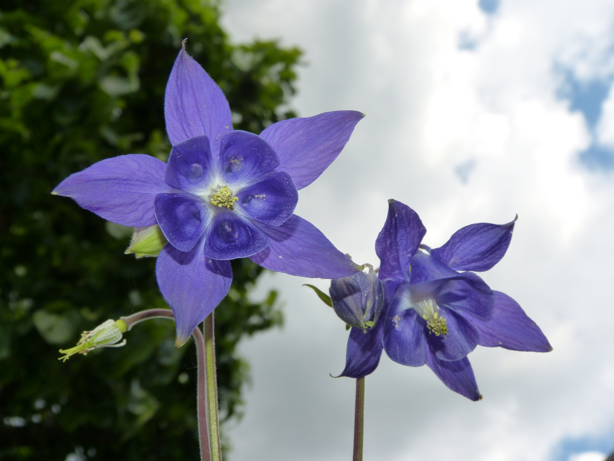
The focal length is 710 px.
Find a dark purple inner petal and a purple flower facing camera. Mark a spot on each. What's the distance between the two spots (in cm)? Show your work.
Dark purple inner petal: at (404, 331), depth ≈ 13.1 cm
Purple flower facing camera: at (220, 194), depth ≈ 12.6 cm
Offset in the image plane ≈ 4.2 cm
Depth offset = 13.1 - 12.6 = 0.5 cm
Straight-line distance = sqrt(offset in the image plane^2 + depth offset^2) = sqrt(4.2^2 + 0.5^2) = 4.2 cm
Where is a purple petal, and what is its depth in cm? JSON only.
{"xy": [118, 188], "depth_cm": 11.5}
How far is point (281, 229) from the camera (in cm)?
12.3
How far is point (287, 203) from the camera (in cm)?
12.1
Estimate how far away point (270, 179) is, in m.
0.124
